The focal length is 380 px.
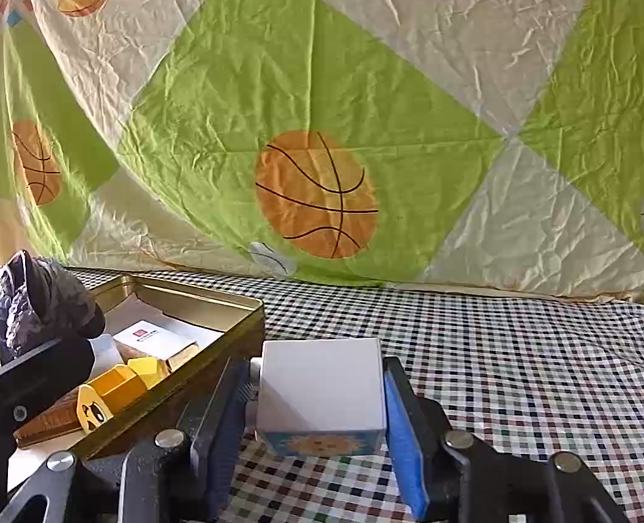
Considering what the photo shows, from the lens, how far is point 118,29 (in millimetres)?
425

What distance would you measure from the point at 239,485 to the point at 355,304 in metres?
0.29

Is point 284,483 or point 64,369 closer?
point 64,369

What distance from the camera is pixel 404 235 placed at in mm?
450

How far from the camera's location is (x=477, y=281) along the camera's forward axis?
0.46 metres

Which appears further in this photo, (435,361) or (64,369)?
(435,361)

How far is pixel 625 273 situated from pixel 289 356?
0.52m

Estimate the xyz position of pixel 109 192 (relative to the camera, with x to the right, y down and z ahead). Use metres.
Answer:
(-0.337, -0.111, 0.525)

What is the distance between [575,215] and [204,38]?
1.748 ft

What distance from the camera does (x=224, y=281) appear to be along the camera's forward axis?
0.53 meters

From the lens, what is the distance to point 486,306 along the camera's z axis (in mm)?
438

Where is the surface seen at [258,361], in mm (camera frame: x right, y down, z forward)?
(-20, 32, 115)

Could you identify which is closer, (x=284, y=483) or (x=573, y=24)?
(x=284, y=483)

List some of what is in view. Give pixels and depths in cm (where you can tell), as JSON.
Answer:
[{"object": "checkered table", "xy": [552, 399], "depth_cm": 25.8}, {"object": "tin", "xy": [209, 332]}]

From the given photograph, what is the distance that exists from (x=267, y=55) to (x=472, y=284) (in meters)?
0.39

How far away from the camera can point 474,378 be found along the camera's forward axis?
29.6cm

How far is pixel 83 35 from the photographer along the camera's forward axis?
0.43 metres

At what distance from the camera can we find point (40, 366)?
3.48 inches
